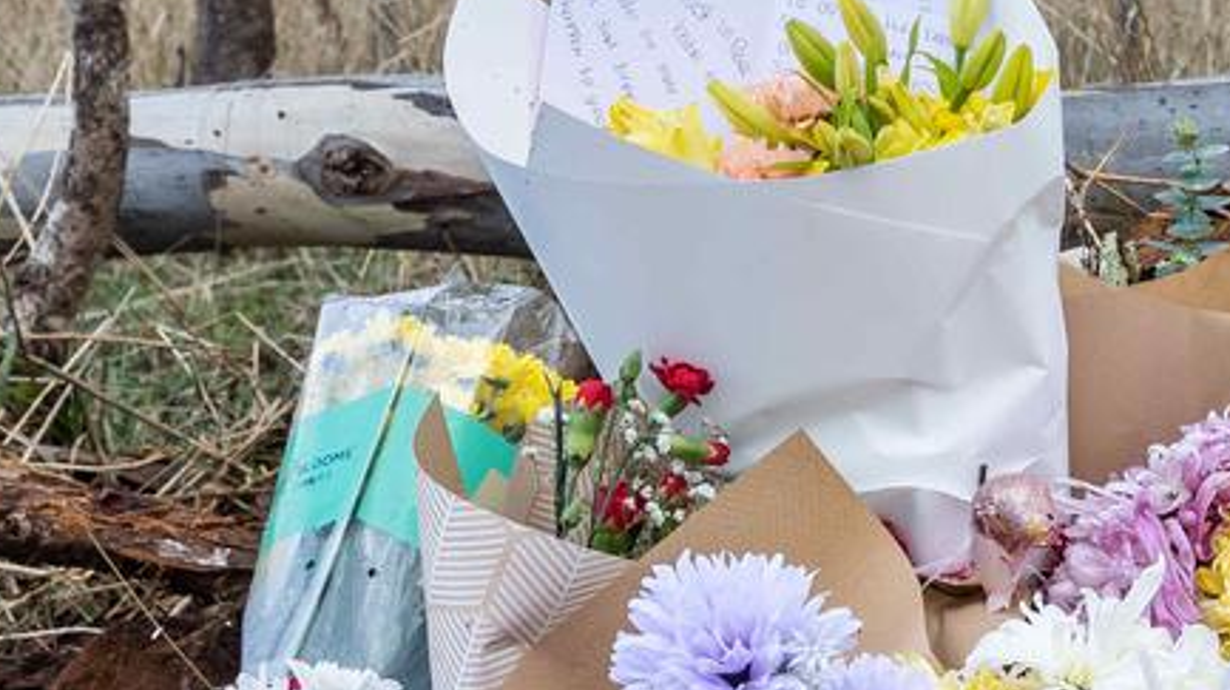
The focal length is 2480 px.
Ranking the plastic floral wrap at 370,469 and the kraft paper flower wrapping at 785,256 by depth, the farther comes out as the plastic floral wrap.
distance from the plastic floral wrap at 370,469 to the brown paper cone wrap at 583,634 is roughly 30 cm
Relative to the camera, the point at 927,387 sits at a depth of 122 cm.
Straight-line distance, the point at 927,387 to the kraft paper flower wrapping at 785,256: 11 cm.
The distance from the point at 1112,521 to the point at 606,183 is 30 cm.
The brown paper cone wrap at 583,634 appears at a camera distance of 110 cm.
The point at 1171,373 is at a depth of 129 cm.
From the viewpoint of this photo, the point at 1112,521 is 122 cm away.
